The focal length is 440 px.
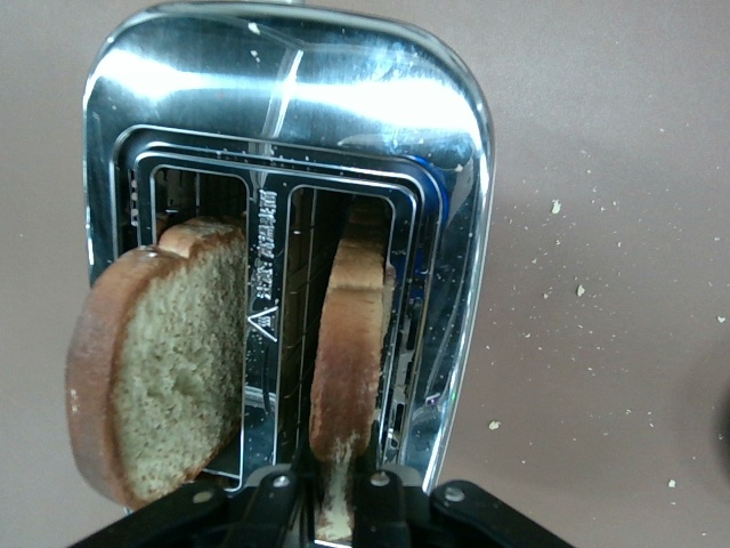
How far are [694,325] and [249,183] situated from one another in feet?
1.092

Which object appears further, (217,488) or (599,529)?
(599,529)

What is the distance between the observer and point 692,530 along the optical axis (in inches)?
14.62

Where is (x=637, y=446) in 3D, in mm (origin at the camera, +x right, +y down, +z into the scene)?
(218, 137, 356)

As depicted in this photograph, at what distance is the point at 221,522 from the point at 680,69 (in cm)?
34.3

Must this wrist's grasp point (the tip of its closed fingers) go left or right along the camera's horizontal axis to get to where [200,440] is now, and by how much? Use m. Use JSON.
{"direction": "left", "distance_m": 0.061}

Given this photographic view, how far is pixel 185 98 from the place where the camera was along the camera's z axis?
14.6 cm

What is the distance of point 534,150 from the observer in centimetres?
30.2

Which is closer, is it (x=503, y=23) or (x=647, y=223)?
(x=503, y=23)

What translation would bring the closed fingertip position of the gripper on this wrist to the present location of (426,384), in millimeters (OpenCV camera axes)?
(32, -23, 1)

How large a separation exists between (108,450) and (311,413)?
2.72 inches

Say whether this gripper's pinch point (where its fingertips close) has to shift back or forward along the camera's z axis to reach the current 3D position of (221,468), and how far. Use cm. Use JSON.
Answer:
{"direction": "forward", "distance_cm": 3.5}

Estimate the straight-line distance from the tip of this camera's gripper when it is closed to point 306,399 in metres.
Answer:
0.040

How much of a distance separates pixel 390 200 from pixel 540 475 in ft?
1.095

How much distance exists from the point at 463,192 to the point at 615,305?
0.795ft

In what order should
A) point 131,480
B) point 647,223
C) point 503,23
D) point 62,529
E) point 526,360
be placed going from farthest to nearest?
point 62,529 > point 526,360 > point 647,223 > point 503,23 > point 131,480

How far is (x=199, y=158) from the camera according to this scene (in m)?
0.153

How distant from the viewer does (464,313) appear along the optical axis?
6.18 inches

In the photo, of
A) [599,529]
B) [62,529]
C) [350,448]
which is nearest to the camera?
[350,448]

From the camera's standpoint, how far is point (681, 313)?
319 mm

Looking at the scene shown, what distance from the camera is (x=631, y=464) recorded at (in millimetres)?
362

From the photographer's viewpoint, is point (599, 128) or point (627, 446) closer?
point (599, 128)

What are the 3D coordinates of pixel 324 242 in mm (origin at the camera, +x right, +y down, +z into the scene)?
(-19, -15, 187)

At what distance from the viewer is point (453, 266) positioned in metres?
0.150

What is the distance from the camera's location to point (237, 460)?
0.203m

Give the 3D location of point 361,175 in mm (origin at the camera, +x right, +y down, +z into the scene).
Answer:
(-3, -34, 145)

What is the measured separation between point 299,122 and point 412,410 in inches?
4.38
